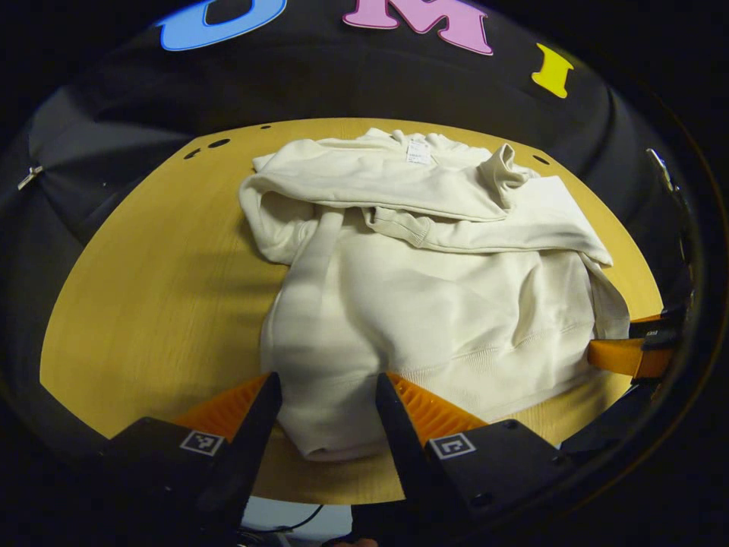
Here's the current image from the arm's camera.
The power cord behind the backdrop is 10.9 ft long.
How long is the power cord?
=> 10.9 ft
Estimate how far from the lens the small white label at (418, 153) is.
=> 358 mm
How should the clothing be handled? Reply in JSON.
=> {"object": "sweatshirt", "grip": "pinch the fabric gently at an edge", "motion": "lift and fold slowly", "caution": "avoid snagging or stretching the fabric"}
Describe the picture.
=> A partly folded cream sweatshirt lies on a wooden-looking table in front of black fabric with big colourful letters, with black and orange gripper fingers in the foreground.
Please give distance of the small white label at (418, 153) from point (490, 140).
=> 389 mm
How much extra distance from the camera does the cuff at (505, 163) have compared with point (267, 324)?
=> 78 mm
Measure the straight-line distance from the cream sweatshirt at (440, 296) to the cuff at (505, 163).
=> 219 mm
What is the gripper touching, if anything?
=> The gripper's open fingers are at the lower edge of the cream sweatshirt, though it isn't clear that they are touching it.
